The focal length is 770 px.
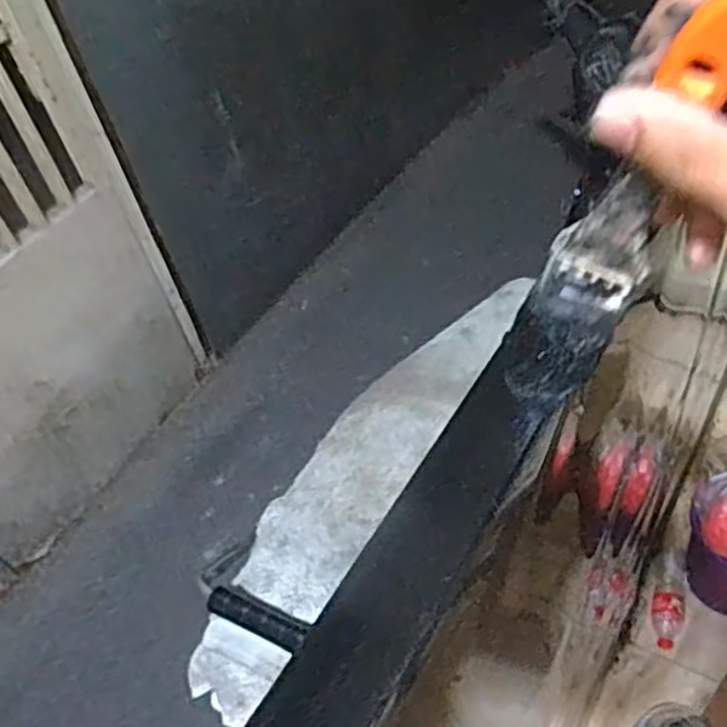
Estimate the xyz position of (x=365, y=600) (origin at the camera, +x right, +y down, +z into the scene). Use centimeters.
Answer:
(0.3, 9.0, 29.3)

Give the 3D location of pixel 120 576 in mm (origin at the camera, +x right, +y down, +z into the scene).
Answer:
(-593, 551, 2107)

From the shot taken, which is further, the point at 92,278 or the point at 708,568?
the point at 92,278

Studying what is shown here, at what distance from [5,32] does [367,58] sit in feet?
3.673

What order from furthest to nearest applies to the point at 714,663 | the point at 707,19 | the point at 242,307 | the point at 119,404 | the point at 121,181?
1. the point at 242,307
2. the point at 119,404
3. the point at 121,181
4. the point at 714,663
5. the point at 707,19

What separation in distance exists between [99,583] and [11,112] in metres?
1.114

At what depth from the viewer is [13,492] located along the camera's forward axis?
1.883 meters

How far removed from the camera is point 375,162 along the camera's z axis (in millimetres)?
2489

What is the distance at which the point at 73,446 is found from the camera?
6.526ft

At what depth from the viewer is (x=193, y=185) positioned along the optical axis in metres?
2.165

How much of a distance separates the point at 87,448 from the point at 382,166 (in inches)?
47.01

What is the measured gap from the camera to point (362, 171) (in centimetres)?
248.3

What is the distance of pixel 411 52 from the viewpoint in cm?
253.6

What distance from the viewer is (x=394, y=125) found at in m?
2.509

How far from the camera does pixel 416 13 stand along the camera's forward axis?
2.545m

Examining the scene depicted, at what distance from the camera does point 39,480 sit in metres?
1.936

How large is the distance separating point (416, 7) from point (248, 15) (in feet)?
2.303

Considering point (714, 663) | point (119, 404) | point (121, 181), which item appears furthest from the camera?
point (119, 404)

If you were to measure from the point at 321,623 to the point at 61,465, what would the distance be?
182.5 centimetres

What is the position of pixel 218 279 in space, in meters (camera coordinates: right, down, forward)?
(-0.368, -0.223, 2.262)

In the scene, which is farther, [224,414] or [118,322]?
[224,414]

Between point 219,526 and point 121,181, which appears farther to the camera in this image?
point 219,526

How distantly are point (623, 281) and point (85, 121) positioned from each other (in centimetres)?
165.3
